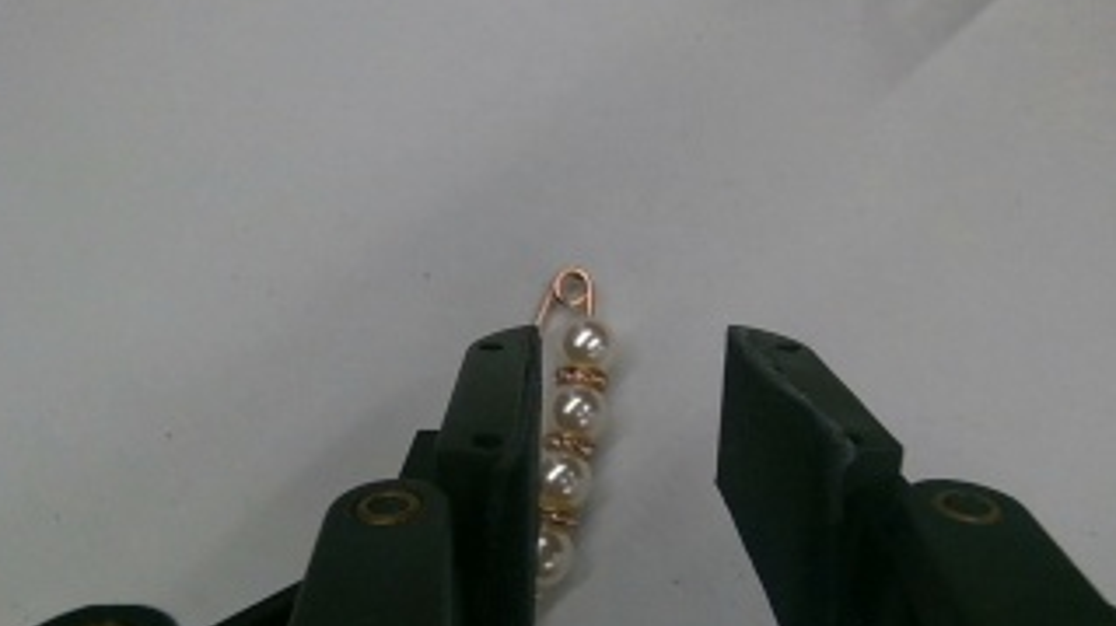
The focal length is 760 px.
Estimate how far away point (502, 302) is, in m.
0.16
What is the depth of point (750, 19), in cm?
17.2
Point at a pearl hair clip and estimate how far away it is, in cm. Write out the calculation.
Location: (578, 407)
Edge pixels: (573, 267), (573, 533)
Apparent size = 533 - 267 = 266 px
Actual size ≈ 5.4 cm
Depth = focal length · actual size / apparent size = 760 · 5.4 / 266 = 15.4 cm
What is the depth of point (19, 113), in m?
0.17
